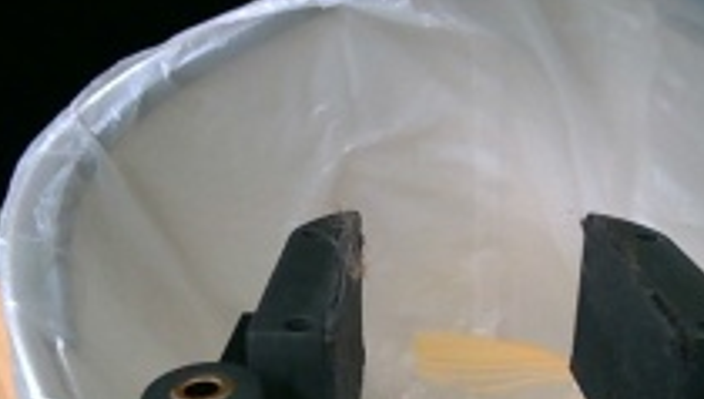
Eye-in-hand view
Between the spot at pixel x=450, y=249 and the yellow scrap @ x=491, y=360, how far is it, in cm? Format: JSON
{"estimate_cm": 6.6}

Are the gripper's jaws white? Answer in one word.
Black

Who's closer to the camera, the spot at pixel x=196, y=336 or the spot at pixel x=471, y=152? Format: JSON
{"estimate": "spot at pixel x=196, y=336"}

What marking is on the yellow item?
Lengthwise stripes or ridges

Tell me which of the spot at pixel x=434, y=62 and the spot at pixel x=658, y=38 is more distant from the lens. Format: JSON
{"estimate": "spot at pixel x=434, y=62"}

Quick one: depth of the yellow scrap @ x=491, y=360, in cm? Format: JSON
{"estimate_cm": 34.7}

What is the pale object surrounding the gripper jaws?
A bin with a plastic liner

